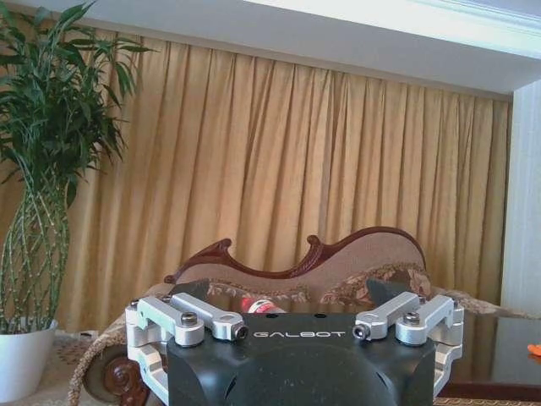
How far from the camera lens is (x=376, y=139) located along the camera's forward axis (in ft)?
9.370

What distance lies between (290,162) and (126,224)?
135.4cm

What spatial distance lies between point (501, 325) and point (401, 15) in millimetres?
1860

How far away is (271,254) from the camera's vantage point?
2.681 m

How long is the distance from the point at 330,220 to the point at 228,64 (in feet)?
4.938

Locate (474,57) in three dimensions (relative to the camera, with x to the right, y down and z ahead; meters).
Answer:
(1.363, -1.004, 2.216)

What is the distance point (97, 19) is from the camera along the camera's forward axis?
91.45 inches

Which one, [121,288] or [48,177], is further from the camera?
[121,288]

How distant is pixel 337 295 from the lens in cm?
189.4

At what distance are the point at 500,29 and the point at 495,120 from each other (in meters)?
1.147

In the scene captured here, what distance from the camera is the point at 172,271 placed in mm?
2536

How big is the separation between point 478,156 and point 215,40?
247.7cm

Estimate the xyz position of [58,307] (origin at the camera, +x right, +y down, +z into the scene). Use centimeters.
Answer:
(-151.8, 71.3, 236.2)

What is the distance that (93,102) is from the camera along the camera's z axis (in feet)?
6.227

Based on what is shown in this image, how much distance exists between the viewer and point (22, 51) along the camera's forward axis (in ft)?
5.459

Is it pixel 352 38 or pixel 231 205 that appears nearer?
pixel 352 38

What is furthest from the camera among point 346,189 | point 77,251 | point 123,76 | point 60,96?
point 346,189

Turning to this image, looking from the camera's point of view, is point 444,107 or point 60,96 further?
point 444,107

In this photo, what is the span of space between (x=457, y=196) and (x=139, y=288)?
2.767 metres

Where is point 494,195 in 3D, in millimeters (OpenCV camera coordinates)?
(2017, -107, 2995)

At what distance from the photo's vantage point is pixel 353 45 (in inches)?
88.93

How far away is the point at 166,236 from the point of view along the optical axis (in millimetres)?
2566

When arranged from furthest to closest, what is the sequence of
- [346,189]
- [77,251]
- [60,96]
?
[346,189] → [77,251] → [60,96]
